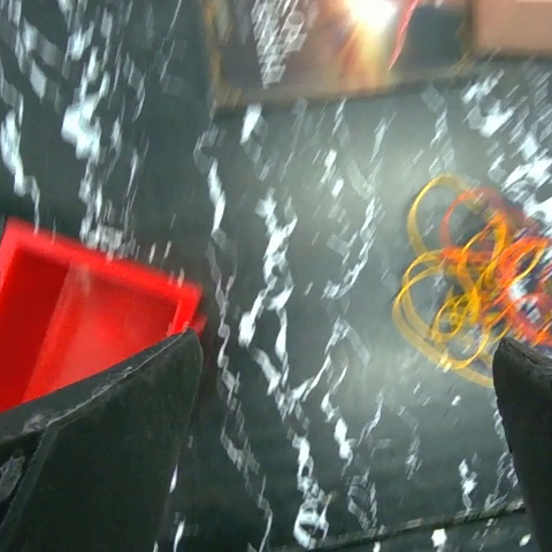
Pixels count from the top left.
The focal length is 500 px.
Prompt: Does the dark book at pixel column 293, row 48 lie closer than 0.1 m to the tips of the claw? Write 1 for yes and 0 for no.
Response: 0

